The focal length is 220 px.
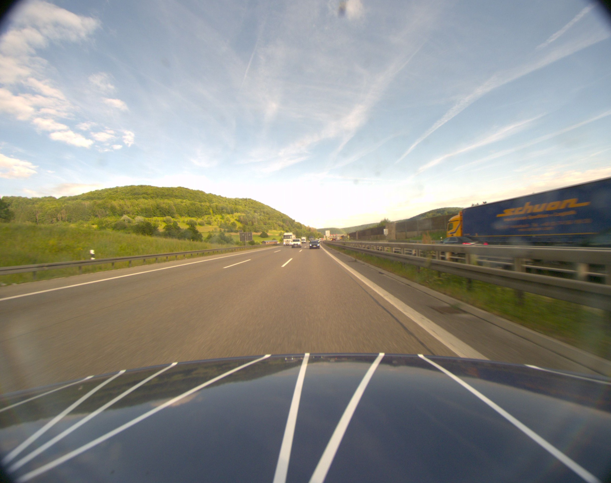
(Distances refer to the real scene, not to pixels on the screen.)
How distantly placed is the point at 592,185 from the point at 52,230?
36018 millimetres

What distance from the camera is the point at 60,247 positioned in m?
15.5

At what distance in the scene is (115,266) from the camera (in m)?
15.9

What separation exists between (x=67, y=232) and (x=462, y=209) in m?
62.2

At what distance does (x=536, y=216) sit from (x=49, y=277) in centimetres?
2925

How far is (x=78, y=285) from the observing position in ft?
30.9

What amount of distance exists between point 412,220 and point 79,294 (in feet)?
203

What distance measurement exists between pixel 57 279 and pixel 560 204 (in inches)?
1092

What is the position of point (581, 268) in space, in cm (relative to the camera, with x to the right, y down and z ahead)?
(383, 38, 302)

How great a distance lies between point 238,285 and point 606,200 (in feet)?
58.7

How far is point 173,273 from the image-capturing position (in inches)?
479

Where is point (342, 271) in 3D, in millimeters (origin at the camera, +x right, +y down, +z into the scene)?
(1918, 1534, 11301)

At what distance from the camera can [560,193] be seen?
41.6 ft

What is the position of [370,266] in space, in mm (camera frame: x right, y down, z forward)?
(3629, 1380, 12225)

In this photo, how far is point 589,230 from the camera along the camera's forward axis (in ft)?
37.2

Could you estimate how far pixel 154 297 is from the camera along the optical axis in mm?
6936

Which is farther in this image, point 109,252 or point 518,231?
point 109,252

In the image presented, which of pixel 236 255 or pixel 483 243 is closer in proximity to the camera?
pixel 483 243

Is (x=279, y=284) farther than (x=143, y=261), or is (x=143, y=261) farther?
(x=143, y=261)

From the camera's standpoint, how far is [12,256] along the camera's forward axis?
41.0ft

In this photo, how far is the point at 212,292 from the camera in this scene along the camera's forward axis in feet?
24.2

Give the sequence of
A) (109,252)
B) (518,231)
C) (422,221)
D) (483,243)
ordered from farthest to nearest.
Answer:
(422,221) > (109,252) > (518,231) > (483,243)

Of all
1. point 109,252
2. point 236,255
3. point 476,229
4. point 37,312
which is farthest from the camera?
point 236,255
